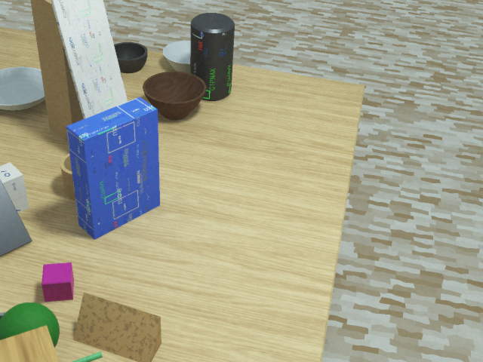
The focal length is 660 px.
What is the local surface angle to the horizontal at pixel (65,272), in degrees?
0
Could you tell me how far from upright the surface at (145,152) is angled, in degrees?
0
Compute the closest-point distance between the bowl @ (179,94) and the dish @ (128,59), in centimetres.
8.7
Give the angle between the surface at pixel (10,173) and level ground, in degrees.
0
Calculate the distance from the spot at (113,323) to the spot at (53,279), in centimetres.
8.6
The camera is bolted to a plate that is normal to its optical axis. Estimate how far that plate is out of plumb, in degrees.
38
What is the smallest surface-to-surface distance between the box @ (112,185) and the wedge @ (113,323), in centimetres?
11.9
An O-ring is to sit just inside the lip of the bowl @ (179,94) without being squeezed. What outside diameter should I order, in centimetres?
8.6
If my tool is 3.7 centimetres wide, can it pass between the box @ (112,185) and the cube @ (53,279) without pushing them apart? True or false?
True
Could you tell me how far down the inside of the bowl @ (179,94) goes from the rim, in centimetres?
4.1
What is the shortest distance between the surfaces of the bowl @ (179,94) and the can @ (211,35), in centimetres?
0.7
